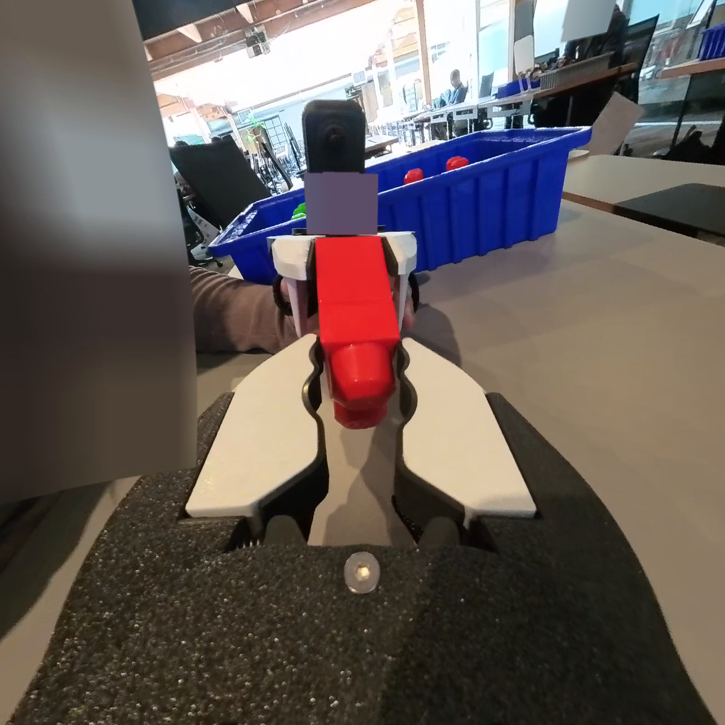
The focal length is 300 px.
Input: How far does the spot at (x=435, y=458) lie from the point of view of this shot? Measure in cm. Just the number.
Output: 7.2
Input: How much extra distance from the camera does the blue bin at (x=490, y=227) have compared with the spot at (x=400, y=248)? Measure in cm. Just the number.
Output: 22.2
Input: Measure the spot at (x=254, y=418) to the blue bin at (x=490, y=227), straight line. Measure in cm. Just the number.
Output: 37.6
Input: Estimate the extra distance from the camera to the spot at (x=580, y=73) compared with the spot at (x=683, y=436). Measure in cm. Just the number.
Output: 225.2
